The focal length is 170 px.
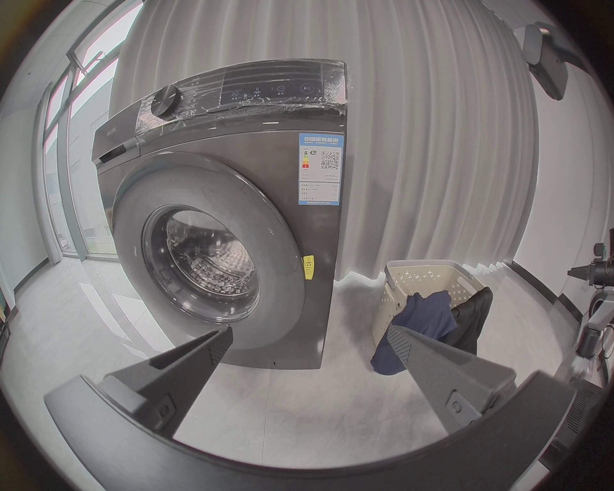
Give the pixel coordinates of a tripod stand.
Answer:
(595,300)

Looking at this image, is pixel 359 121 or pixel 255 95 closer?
pixel 255 95

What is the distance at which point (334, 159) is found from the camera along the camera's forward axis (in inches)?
9.08

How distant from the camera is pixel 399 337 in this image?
0.271ft

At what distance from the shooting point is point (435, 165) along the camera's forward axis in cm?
74.6

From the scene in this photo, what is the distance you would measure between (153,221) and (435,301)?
26.73 inches

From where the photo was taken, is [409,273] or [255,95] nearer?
[255,95]

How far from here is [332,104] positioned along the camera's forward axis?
18.5 centimetres

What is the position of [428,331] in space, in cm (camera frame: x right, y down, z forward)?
(31.6, 22.2, 34.3)

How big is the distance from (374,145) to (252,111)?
752 mm

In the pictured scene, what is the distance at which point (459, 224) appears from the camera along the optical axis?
0.842 metres

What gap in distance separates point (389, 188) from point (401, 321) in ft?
2.097

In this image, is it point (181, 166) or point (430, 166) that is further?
point (430, 166)

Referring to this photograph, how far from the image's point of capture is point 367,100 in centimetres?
60.0

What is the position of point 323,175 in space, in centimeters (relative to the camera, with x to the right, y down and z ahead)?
(2.5, -10.6, 24.1)

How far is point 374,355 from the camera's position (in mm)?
497

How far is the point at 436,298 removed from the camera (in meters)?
0.350

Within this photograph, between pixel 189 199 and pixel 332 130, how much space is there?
25.6 cm
